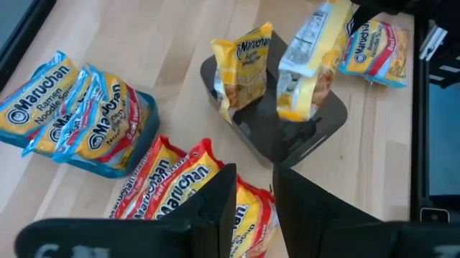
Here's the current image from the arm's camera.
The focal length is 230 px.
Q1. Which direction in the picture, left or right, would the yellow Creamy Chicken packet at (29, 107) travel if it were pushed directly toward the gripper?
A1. Right.

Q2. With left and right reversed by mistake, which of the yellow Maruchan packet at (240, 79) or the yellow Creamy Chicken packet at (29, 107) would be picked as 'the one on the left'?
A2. The yellow Maruchan packet.

